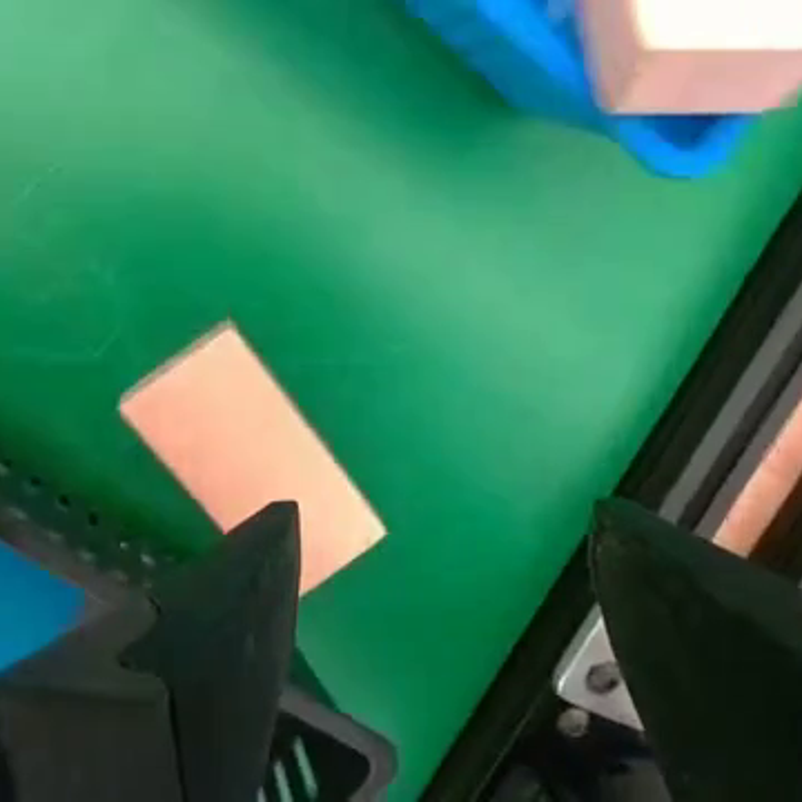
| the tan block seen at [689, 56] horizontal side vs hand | right |
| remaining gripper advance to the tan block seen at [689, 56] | 0.4 inches |
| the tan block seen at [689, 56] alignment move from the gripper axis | right 1.3 inches, up 2.6 inches |
